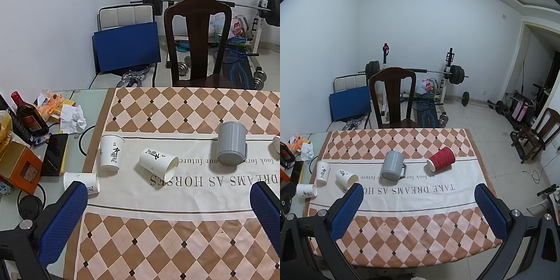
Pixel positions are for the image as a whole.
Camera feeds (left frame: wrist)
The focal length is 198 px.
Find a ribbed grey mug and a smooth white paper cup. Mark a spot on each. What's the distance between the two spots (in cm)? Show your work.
Ribbed grey mug: pixel (230, 142), depth ≈ 49.3 cm
Smooth white paper cup: pixel (157, 164), depth ≈ 47.7 cm
Offset in the image plane ≈ 19.3 cm
Depth offset = 49.3 - 47.7 = 1.6 cm
Straight-line distance = √(offset in the image plane² + depth offset²) = √(19.3² + 1.6²) = 19.4 cm
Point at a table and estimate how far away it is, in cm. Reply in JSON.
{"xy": [74, 154], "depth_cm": 56.7}
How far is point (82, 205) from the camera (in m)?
0.10
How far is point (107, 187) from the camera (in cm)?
49.9
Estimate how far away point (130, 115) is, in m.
0.66
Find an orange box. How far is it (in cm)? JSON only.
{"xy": [19, 167], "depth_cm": 41.9}
